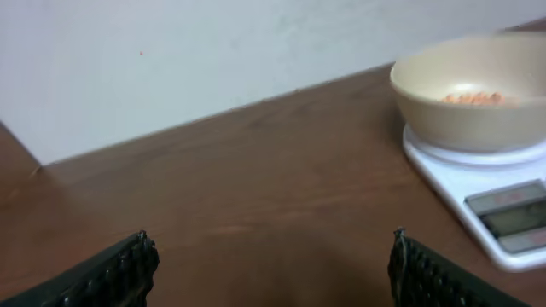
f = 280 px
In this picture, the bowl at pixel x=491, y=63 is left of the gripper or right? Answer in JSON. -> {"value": "right"}
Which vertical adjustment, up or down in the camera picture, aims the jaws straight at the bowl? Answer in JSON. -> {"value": "up"}
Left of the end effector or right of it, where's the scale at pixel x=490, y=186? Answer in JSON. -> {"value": "right"}
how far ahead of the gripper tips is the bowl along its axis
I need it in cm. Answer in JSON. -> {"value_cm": 26.0}
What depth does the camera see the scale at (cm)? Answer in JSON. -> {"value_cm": 24.4}
